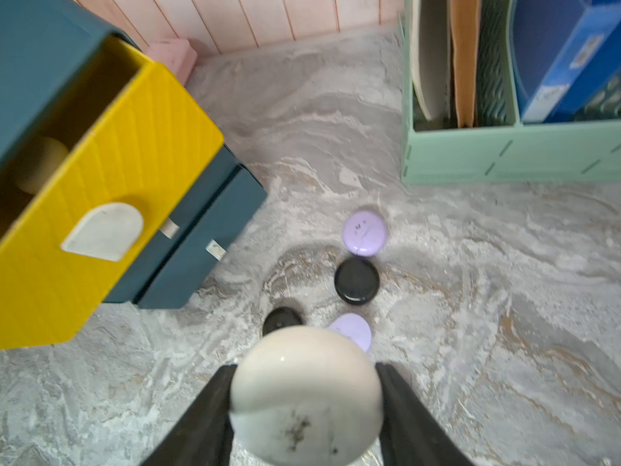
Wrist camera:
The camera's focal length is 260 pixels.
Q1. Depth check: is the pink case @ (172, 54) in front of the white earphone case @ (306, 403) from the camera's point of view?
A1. No

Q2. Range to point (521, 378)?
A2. 24.0 centimetres

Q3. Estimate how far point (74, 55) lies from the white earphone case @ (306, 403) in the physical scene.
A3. 23.2 centimetres

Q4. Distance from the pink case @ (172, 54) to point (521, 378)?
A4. 64.5 centimetres

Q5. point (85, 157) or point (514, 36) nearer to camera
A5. Point (85, 157)

